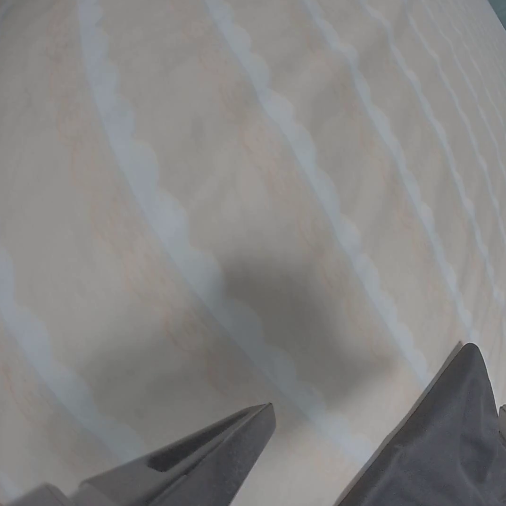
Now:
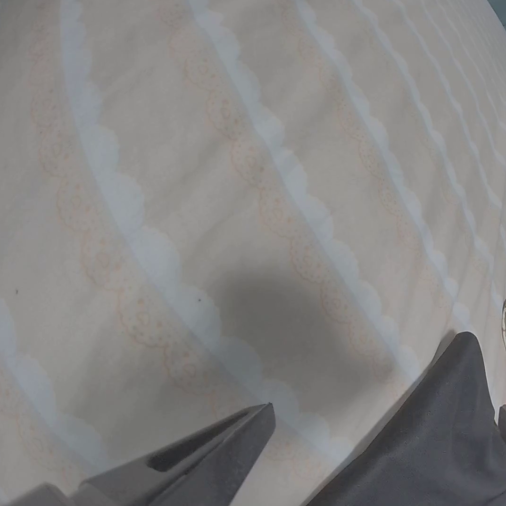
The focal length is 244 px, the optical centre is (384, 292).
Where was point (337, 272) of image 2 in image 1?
[400, 347]
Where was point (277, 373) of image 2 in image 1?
[361, 428]
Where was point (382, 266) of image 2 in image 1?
[429, 334]
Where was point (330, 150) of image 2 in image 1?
[394, 243]
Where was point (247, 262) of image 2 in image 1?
[342, 354]
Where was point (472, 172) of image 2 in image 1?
[493, 227]
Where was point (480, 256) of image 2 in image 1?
[497, 303]
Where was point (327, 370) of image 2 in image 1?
[392, 420]
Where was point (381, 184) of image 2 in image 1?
[429, 264]
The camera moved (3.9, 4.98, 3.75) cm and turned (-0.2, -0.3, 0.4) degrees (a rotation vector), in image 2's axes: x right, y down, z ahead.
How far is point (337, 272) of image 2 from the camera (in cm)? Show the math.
Match in image 1: (400, 347)
Lens distortion: small
Without the rotation = (400, 347) rotated by (0.2, 0.3, -0.4) degrees = (402, 346)
Parallax in y = 346 - 272 = 74 px
Pixels from centre = 346 - 292 = 54 px
Depth = (focal length * move down - pixels from centre * move ahead) / parallax = (244 * 4.98 - 54 * 3.75) / 74 = (1215.12 - 202.5) / 74 = 1012.62 / 74 = 13.7 cm
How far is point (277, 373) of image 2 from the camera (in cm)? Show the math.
Match in image 1: (361, 428)
Lens distortion: too large to triangulate
Estimated depth: about 11.1 cm
